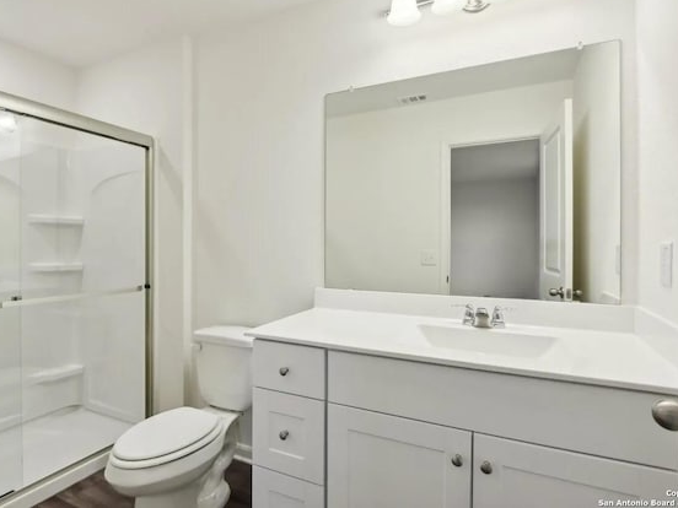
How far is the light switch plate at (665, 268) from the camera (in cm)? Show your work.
Opposite edges: (667, 242), (667, 288)
True size ~ 12.8 cm
Apparent size = 288 - 242 = 46 px
Focal length ~ 350 px
Distance = focal length * true size / apparent size = 350 * 12.8 / 46 = 97.4 cm
